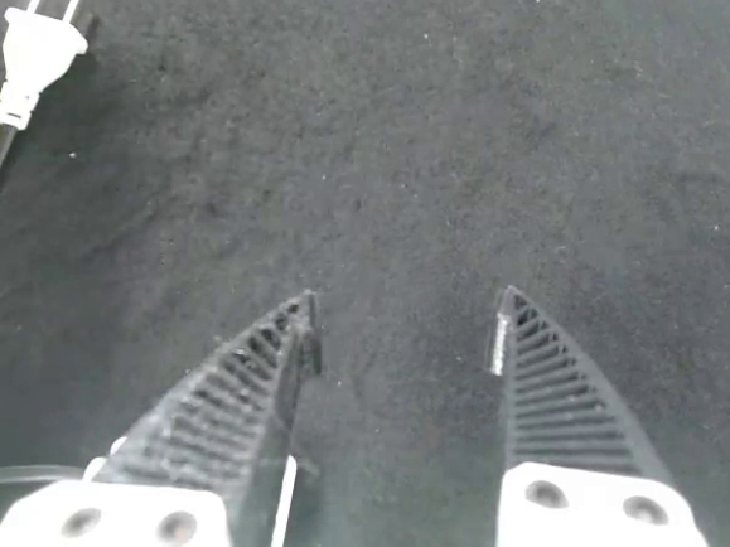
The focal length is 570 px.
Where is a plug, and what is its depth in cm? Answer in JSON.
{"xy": [42, 43], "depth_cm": 19.5}
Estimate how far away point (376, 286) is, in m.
0.187
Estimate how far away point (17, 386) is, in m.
0.174
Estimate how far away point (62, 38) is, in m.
0.196
